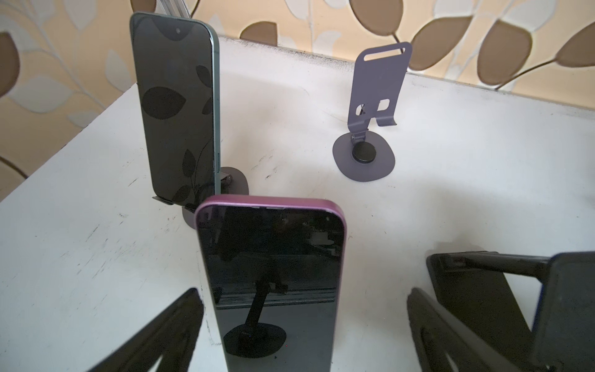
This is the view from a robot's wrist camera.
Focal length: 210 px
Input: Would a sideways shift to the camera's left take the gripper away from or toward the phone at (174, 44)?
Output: Toward
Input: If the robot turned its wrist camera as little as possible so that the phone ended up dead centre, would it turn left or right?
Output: Left
